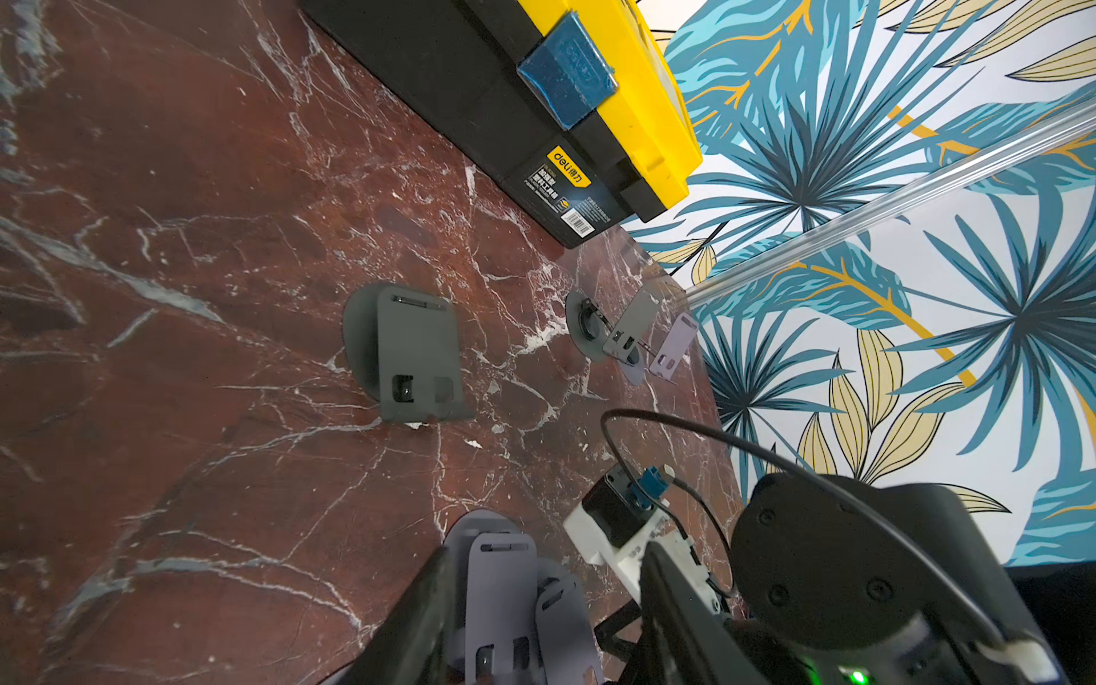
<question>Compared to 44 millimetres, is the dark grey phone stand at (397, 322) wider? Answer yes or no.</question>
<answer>Yes.</answer>
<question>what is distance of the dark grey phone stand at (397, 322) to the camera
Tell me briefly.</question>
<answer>The distance from the camera to the dark grey phone stand at (397, 322) is 9.5 inches.</answer>
